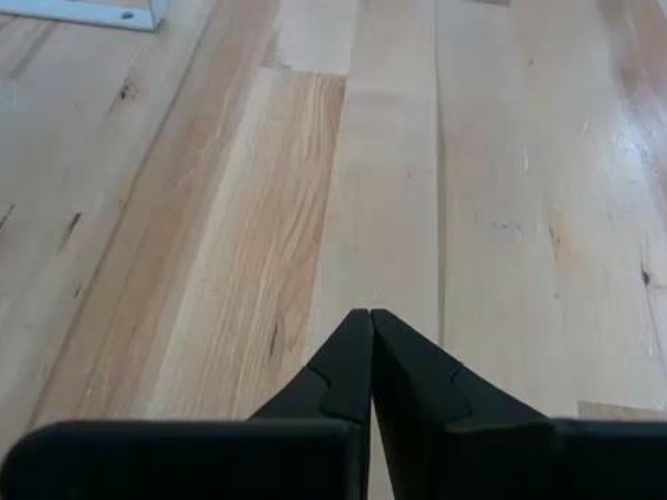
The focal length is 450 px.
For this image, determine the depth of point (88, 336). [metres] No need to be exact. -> That's 0.15 m.
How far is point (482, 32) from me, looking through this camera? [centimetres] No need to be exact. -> Roughly 26 cm from the viewpoint.
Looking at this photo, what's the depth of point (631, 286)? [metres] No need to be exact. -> I'd estimate 0.17 m.
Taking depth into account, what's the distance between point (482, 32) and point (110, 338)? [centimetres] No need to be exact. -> Best guess: 25 cm.
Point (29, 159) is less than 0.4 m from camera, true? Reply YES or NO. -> YES.
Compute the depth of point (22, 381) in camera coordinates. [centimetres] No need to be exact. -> Its depth is about 14 cm.
